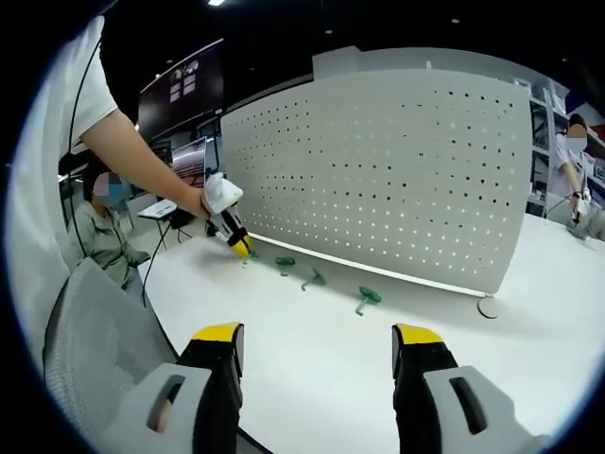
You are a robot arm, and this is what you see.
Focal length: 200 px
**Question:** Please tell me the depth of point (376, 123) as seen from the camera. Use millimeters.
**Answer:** 275mm, roughly.

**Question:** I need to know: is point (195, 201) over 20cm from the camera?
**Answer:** yes

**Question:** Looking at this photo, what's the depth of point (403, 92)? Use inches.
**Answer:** Point (403, 92) sits about 8.9in away.

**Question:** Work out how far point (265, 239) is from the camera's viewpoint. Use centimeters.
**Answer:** Somewhere near 55.6cm.

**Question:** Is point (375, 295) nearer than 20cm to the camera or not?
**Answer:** no

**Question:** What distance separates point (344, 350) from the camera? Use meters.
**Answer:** Depth: 0.230m.

